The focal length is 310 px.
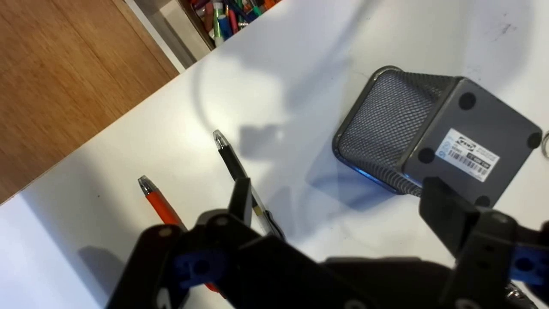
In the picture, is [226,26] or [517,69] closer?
[517,69]

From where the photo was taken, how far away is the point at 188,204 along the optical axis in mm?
294

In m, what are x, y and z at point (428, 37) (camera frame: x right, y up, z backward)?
(0.137, 0.107, -0.284)

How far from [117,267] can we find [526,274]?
31.2cm

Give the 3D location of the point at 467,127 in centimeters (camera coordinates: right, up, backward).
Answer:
(11.2, 1.7, -18.6)

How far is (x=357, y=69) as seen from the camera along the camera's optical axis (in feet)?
0.933

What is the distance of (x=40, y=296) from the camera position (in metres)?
0.300

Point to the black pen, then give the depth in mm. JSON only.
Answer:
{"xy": [231, 162], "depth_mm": 281}

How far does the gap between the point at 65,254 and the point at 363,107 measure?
305mm

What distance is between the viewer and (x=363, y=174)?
29.8 cm

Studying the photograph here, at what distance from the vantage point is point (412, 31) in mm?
282

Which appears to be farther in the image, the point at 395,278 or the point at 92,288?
the point at 92,288

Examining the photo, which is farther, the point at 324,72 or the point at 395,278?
the point at 324,72

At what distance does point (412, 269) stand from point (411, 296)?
0.037 feet

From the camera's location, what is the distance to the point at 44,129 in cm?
97.1

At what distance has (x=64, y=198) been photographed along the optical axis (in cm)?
28.6

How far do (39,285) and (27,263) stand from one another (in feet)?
0.078

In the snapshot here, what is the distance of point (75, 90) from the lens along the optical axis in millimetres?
959
